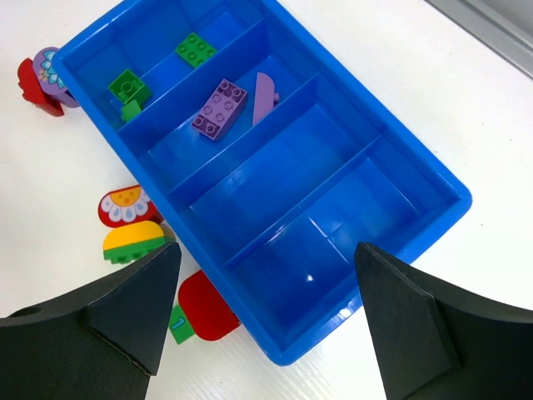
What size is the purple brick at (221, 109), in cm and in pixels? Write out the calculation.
True span ≈ 6.2 cm
Edges: (204, 134), (238, 86)
Span in the image = √((238 − 204)² + (134 − 86)²) = 59 px
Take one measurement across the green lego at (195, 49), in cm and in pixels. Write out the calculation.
True span ≈ 3.2 cm
Edges: (185, 61), (204, 41)
Span in the image = √((204 − 185)² + (61 − 41)²) = 28 px
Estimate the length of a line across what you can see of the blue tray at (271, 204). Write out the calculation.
True span ≈ 19.3 cm
Edges: (164, 215), (345, 70)
Span in the image = √((345 − 164)² + (215 − 70)²) = 232 px
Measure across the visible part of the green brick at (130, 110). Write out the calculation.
True span ≈ 2.2 cm
Edges: (121, 116), (139, 105)
Span in the image = √((139 − 121)² + (116 − 105)²) = 21 px
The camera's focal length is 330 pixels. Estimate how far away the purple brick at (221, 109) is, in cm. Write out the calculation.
Depth = focal length × true span ÷ span in the image = 330 × 6.2 ÷ 59 = 34.7 cm
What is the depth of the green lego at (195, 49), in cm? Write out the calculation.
Depth = focal length × true span ÷ span in the image = 330 × 3.2 ÷ 28 = 37.7 cm
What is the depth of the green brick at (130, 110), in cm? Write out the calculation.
Depth = focal length × true span ÷ span in the image = 330 × 2.2 ÷ 21 = 34.6 cm
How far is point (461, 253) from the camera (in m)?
0.32
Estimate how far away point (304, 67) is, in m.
0.32
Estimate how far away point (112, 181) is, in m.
0.36
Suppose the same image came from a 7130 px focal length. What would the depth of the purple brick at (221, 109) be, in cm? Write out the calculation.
Depth = focal length × true span ÷ span in the image = 7130 × 6.2 ÷ 59 = 749.3 cm
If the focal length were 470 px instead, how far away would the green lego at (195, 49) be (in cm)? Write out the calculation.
Depth = focal length × true span ÷ span in the image = 470 × 3.2 ÷ 28 = 53.7 cm
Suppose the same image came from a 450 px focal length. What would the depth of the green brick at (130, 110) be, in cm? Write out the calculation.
Depth = focal length × true span ÷ span in the image = 450 × 2.2 ÷ 21 = 47.1 cm
